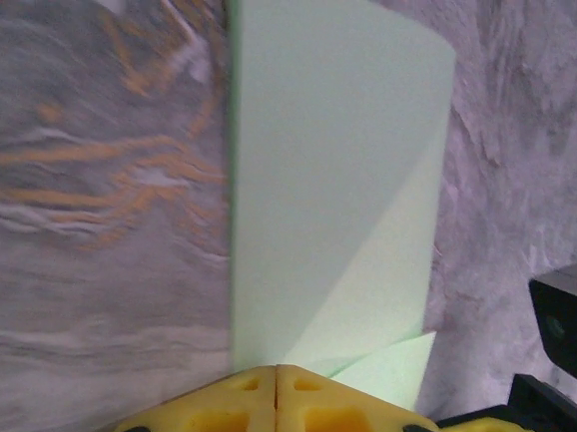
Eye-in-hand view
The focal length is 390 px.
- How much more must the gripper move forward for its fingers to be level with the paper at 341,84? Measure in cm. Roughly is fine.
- ~4 centimetres
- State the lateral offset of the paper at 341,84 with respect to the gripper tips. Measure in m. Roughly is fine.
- 0.02 metres right
